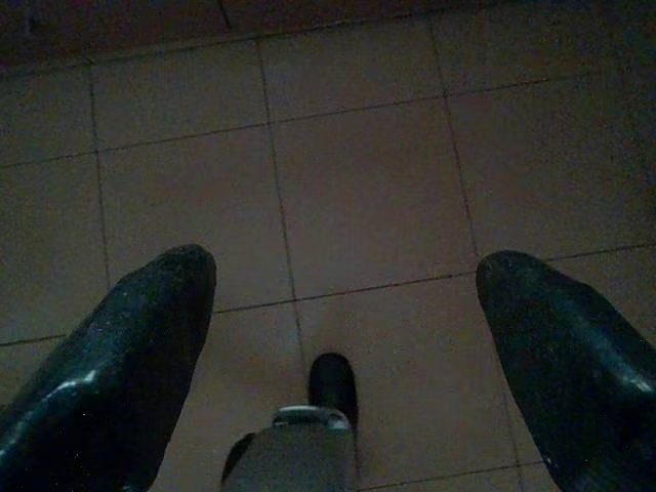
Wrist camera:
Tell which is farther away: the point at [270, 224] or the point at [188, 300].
the point at [270, 224]
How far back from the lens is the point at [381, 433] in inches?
~25.1 in
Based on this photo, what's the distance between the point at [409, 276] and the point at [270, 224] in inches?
~9.5 in
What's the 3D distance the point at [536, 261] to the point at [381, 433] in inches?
~24.7 in
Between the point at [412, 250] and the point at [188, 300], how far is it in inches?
~24.2 in
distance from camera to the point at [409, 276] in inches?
~26.3 in
